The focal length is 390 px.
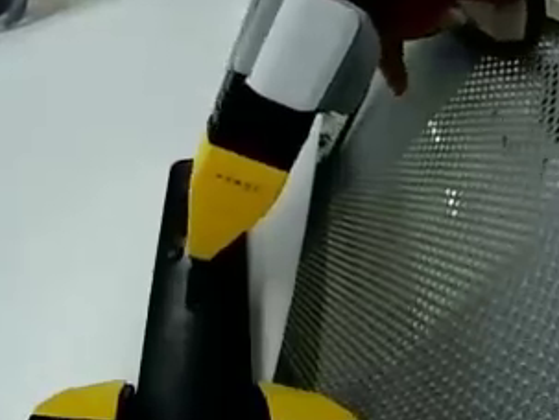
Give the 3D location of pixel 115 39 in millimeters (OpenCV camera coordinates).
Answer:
(-176, -190, 374)

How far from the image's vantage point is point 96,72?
0.997 feet

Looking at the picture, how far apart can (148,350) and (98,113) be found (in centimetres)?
20.2

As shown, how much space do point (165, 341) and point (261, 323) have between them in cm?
4.5

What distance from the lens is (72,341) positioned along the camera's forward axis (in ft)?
0.425

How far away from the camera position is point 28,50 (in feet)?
1.131

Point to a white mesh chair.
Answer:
(547,269)

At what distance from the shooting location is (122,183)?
0.660ft

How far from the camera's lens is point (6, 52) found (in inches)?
13.47

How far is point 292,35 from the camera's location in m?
0.087

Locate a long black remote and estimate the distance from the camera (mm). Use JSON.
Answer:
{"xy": [190, 334], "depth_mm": 117}

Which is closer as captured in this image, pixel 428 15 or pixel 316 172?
pixel 428 15

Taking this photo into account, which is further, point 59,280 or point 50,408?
point 59,280

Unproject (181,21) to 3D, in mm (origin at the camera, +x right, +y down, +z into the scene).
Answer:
(-115, -238, 438)

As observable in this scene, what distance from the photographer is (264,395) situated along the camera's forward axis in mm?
99

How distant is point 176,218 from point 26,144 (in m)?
0.148

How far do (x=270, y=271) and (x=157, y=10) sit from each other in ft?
1.510

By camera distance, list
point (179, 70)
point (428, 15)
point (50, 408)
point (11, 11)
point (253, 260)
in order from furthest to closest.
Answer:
point (11, 11) > point (179, 70) > point (253, 260) > point (428, 15) > point (50, 408)

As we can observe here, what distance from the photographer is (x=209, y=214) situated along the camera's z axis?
0.120 metres
